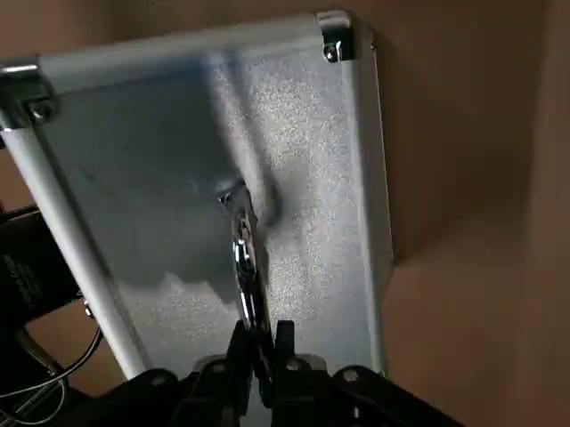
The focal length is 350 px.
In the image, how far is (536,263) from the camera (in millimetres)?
312

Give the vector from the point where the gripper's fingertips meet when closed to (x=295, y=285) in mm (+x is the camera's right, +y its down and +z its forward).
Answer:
(15, -7, 79)

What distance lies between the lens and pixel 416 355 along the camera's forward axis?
16.78 inches

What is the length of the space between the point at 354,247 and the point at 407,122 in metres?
0.15

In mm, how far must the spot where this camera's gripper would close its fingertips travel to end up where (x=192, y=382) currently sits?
53

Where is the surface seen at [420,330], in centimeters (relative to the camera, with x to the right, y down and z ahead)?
(15.9, 13.7, 40.6)

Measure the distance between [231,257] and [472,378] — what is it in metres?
0.37

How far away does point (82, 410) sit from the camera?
0.09m

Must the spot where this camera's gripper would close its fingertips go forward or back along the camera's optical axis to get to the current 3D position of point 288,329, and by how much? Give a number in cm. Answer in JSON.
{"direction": "back", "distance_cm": 1.8}

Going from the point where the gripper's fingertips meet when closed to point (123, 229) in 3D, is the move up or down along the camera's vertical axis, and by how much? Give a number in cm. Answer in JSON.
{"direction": "up", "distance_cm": 4.7}

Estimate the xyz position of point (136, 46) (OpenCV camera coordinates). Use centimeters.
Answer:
(-7.2, -8.1, 16.4)

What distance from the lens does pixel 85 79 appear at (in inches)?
5.93

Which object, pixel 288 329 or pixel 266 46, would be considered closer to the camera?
pixel 288 329

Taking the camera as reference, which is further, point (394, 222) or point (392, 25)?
point (394, 222)

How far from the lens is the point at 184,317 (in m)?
0.20

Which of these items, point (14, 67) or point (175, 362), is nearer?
point (14, 67)

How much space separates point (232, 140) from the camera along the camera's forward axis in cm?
19.2

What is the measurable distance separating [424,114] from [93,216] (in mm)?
266

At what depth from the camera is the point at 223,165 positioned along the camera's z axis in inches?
7.76

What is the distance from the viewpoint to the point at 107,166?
0.17m

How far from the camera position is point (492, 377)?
39.1 centimetres

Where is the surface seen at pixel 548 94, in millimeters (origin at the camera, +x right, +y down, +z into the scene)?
(194, -89, 254)

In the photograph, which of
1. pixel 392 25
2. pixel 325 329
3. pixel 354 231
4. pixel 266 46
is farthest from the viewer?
pixel 392 25

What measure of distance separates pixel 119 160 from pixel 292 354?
12.5 centimetres

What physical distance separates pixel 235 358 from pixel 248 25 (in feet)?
0.54

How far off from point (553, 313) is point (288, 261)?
28.0 centimetres

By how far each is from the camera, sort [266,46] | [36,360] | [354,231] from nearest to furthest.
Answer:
[266,46]
[354,231]
[36,360]
